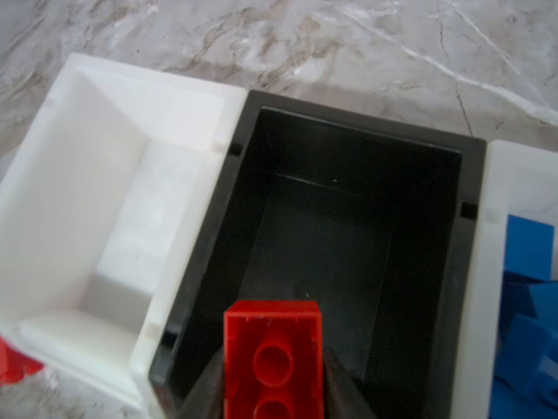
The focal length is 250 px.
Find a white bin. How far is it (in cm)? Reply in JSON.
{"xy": [68, 272], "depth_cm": 18.3}
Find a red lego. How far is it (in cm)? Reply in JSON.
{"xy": [273, 402], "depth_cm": 8.4}
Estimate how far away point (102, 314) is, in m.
0.20
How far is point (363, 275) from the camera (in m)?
0.18
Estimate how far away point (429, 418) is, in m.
0.09
